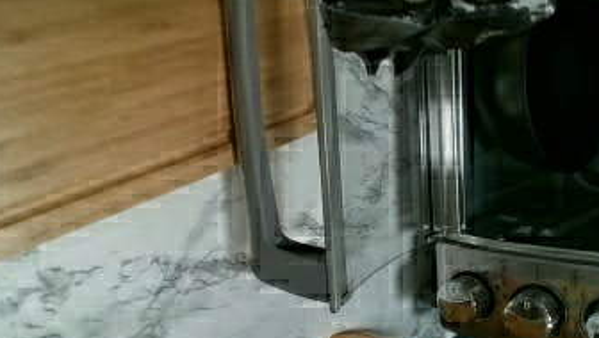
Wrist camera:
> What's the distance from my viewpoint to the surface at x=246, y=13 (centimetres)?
Its depth is about 32.8 cm.
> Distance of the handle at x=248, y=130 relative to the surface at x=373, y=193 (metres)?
My estimate is 0.162 m.
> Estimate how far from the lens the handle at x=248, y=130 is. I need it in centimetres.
Estimated at 33.4 cm.
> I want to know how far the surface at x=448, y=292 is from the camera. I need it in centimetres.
Estimated at 43.8 cm.
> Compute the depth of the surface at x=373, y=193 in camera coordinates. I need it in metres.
The depth is 0.459 m.
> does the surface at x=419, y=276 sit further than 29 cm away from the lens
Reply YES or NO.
YES
